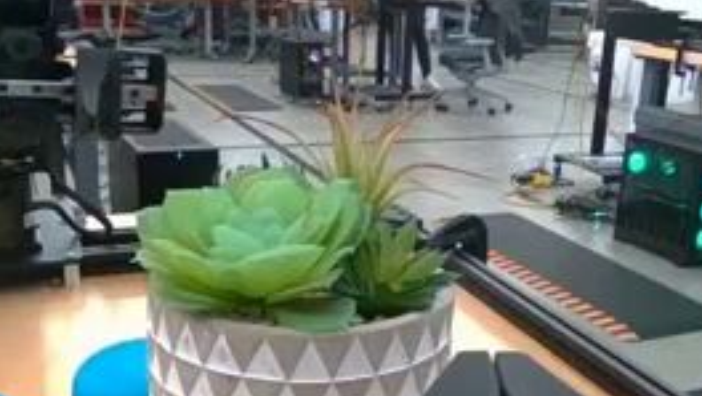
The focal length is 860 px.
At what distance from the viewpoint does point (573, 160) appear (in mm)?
4679

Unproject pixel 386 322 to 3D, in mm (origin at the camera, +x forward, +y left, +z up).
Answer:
(320, -14, -47)

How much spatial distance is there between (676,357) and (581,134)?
2931mm

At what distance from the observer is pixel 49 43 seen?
1.891 ft

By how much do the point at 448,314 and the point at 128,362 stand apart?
184 mm

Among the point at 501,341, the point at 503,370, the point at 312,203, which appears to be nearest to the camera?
the point at 503,370

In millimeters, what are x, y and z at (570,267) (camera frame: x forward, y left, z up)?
(3629, -942, -298)

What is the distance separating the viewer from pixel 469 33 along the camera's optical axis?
19.012 feet

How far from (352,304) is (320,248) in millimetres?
25

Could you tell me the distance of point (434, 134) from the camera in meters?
5.67

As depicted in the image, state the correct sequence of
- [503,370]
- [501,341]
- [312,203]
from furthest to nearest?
[501,341] → [312,203] → [503,370]

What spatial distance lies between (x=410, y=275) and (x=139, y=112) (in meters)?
0.32

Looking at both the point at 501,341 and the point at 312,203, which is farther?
the point at 501,341

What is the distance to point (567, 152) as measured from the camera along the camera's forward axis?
5.07 metres

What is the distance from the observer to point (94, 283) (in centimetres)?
73.5

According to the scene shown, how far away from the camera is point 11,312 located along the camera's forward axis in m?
0.66

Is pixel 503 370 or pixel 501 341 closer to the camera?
pixel 503 370

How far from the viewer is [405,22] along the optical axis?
565.9 cm

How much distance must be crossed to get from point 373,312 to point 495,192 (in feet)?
14.64

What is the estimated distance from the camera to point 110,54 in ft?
1.79

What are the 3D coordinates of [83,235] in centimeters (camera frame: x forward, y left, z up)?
(78.0, 23.6, -3.4)

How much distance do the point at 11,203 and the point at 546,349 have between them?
0.44 m
